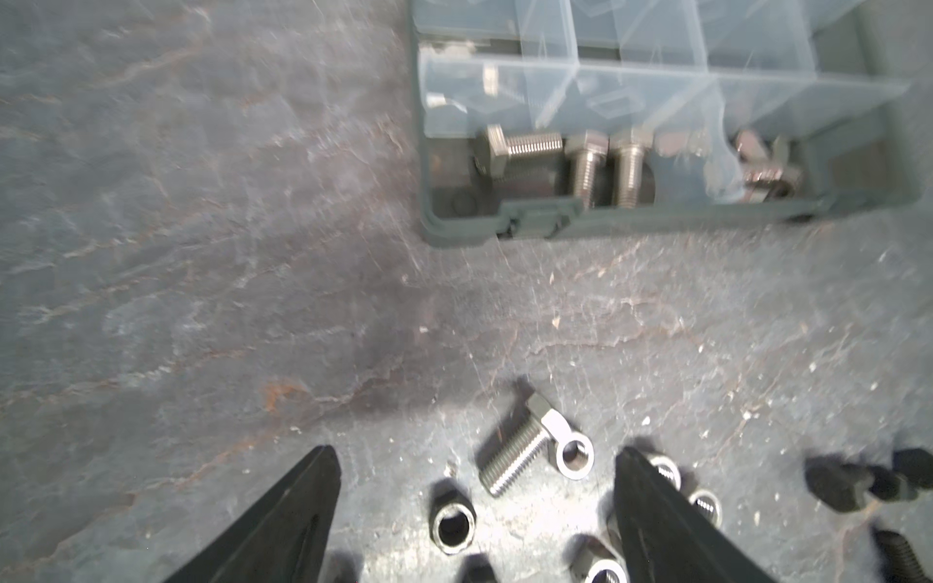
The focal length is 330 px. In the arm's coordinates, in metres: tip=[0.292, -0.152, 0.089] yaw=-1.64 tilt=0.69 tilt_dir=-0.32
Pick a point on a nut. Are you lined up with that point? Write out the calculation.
Nut: at (574, 460)
Where the gripper would land if lowered straight down: (439, 416)
Gap right in the picture: about 0.074 m
Gap up in the picture: about -0.024 m
Picture right, in the arm's axes = (cos(yaw), sin(yaw)) = (cos(-1.64), sin(-1.64)) = (-0.069, -0.998)
Picture up, in the arm's axes = (-sin(yaw), cos(yaw)) = (0.998, -0.069)
Move = gap right * picture right + gap up * picture up = 0.074 * (-0.069, -0.998) + (-0.024) * (0.998, -0.069) = (-0.029, -0.072) m
New position = tip + move = (0.292, -0.152) + (-0.029, -0.072) = (0.263, -0.224) m
Length of the move = sqrt((-0.029)^2 + (-0.072)^2) = 0.078 m
Lined up (within 0.02 m)? 0.078 >= 0.02, so no
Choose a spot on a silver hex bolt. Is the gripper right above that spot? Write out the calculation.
Silver hex bolt: at (518, 447)
Where the gripper would land if lowered straight down: (439, 416)
Gap right in the picture: about 0.038 m
Gap up in the picture: about -0.012 m
Picture right, in the arm's axes = (cos(yaw), sin(yaw)) = (cos(-1.64), sin(-1.64)) = (-0.069, -0.998)
Picture up, in the arm's axes = (-sin(yaw), cos(yaw)) = (0.998, -0.069)
Move = gap right * picture right + gap up * picture up = 0.038 * (-0.069, -0.998) + (-0.012) * (0.998, -0.069) = (-0.015, -0.037) m
New position = tip + move = (0.292, -0.152) + (-0.015, -0.037) = (0.277, -0.189) m
Length of the move = sqrt((-0.015)^2 + (-0.037)^2) = 0.040 m
Lined up (within 0.02 m)? 0.040 >= 0.02, so no
